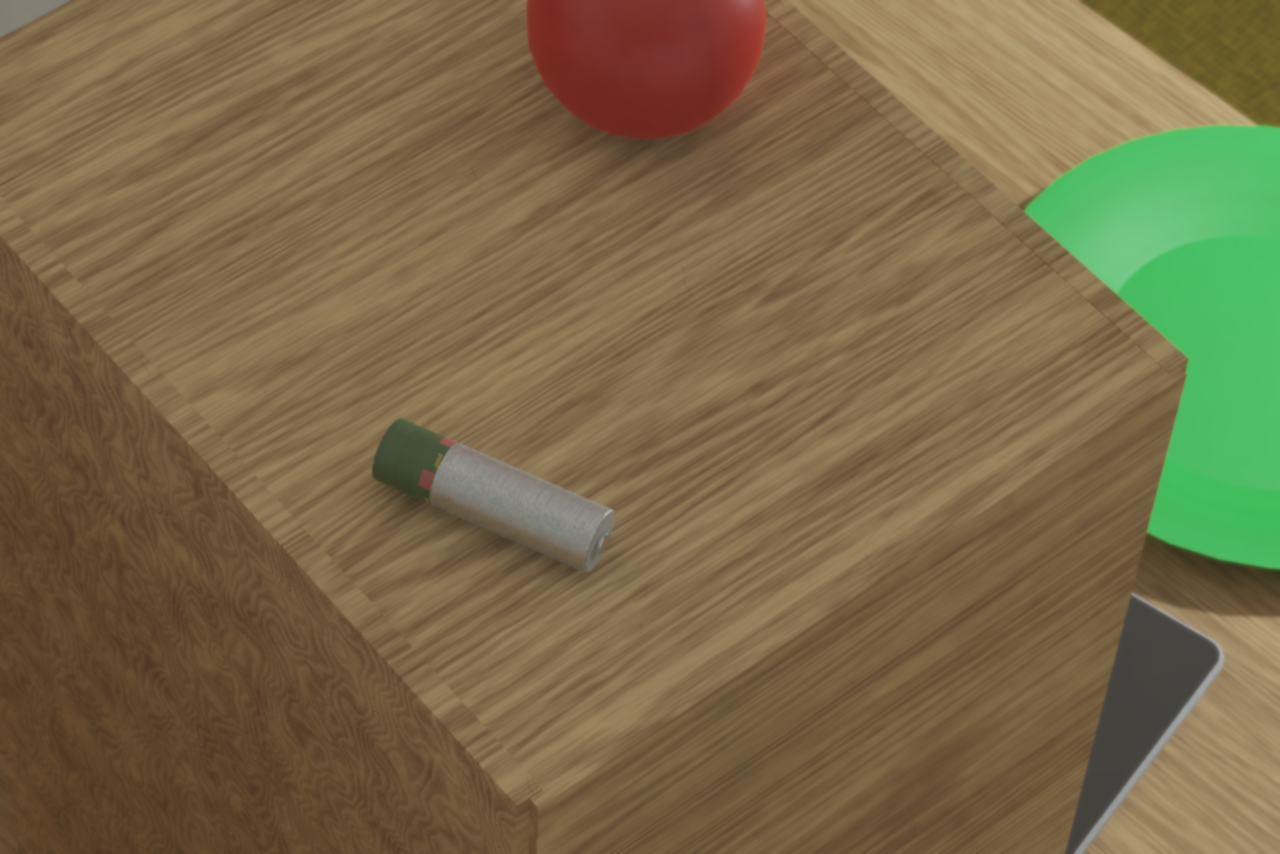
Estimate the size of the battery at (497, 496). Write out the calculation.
Physical size ≈ 6.8 cm
Edge pixels: (379, 444), (606, 545)
Size in pixels = sqrt((606 - 379)^2 + (545 - 444)^2) = 248 px
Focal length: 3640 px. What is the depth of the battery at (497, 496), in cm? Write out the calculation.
Depth = focal length * physical size / size in pixels = 3640 * 6.8 / 248 = 99.8 cm
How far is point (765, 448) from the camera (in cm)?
100.4
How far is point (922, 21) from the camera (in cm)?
177.9
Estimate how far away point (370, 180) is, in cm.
105.8
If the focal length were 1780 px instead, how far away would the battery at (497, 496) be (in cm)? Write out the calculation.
Depth = focal length * physical size / size in pixels = 1780 * 6.8 / 248 = 48.8 cm
